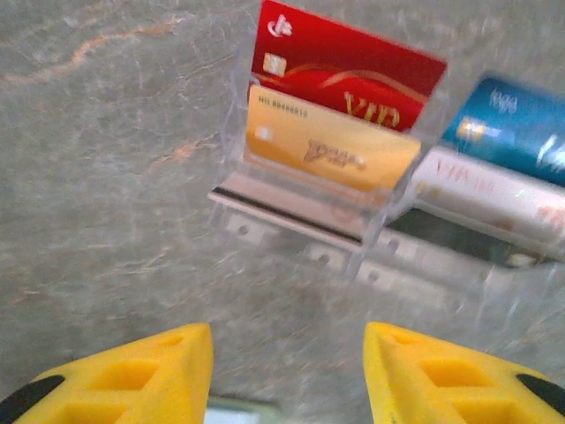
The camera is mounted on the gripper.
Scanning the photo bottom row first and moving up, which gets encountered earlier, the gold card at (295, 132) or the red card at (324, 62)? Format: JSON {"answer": "the gold card"}
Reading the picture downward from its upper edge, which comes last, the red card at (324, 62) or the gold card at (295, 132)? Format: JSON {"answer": "the gold card"}
